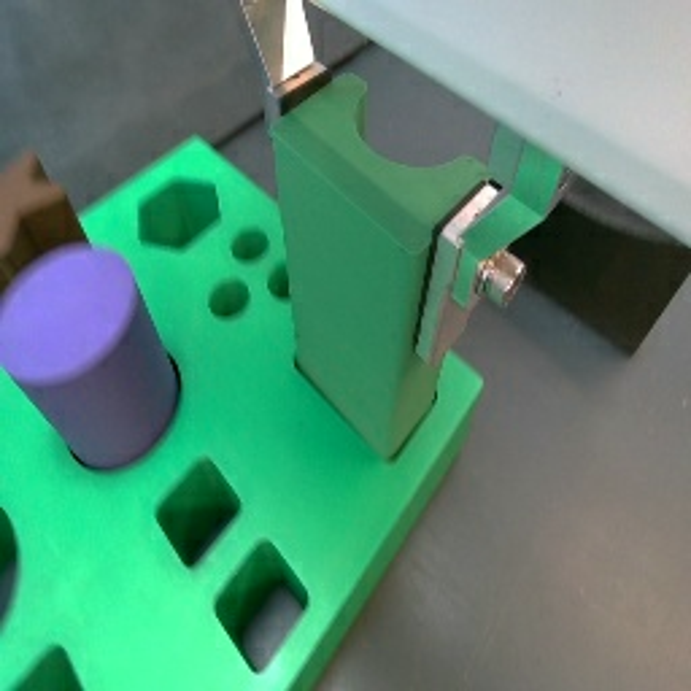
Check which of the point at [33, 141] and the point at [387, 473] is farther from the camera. point at [33, 141]
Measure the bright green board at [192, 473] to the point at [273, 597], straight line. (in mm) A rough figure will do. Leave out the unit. 61
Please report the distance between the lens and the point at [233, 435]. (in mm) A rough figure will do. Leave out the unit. 188
